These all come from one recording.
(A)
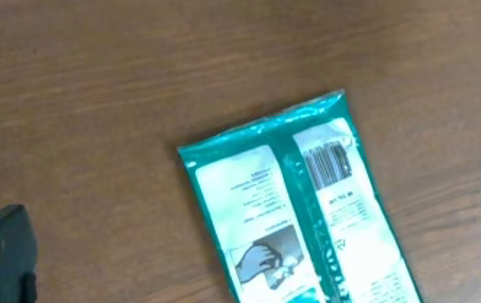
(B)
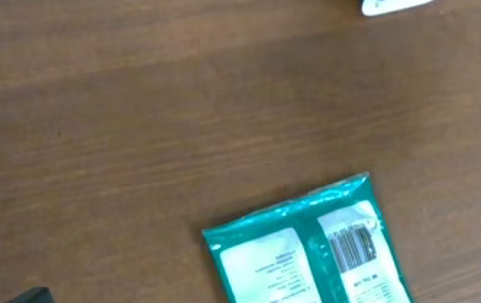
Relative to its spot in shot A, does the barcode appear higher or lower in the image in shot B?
lower

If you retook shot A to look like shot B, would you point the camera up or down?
up

